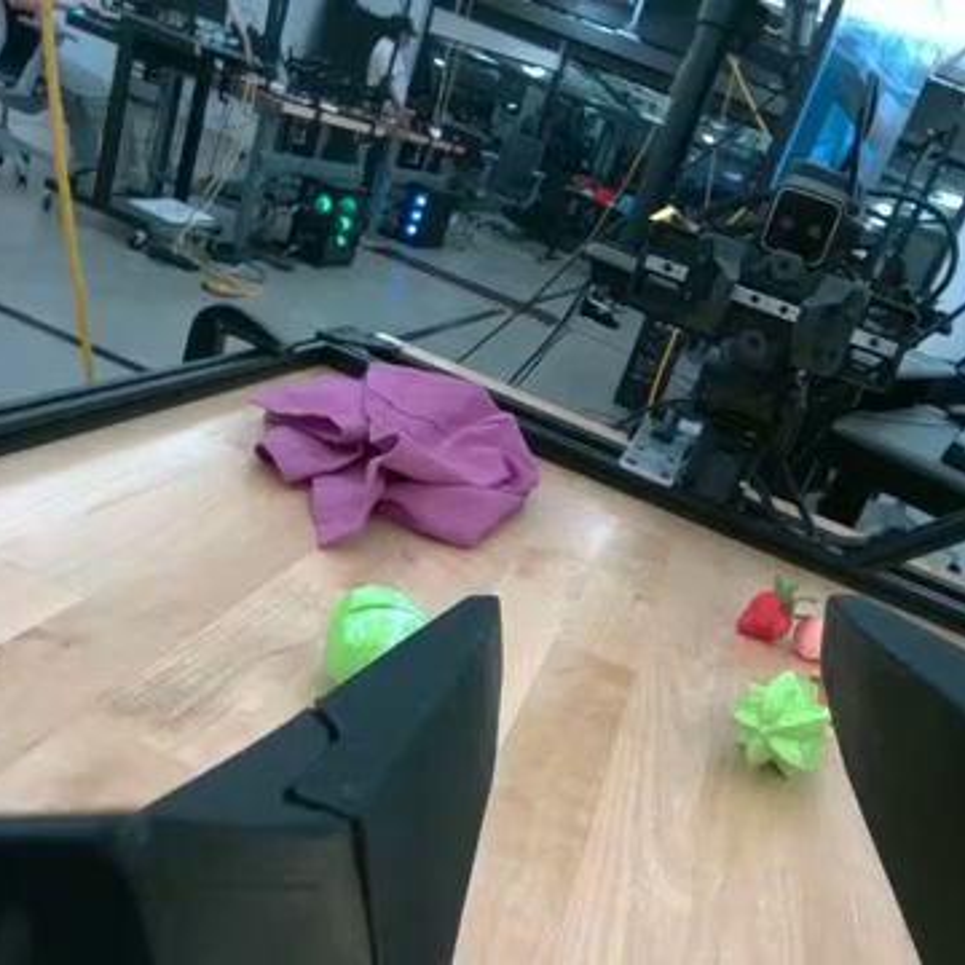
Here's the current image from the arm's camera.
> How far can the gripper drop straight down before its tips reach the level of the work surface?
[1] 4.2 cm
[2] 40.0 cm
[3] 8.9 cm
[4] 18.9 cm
4
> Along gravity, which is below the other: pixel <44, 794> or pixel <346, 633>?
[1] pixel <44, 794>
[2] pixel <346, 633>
1
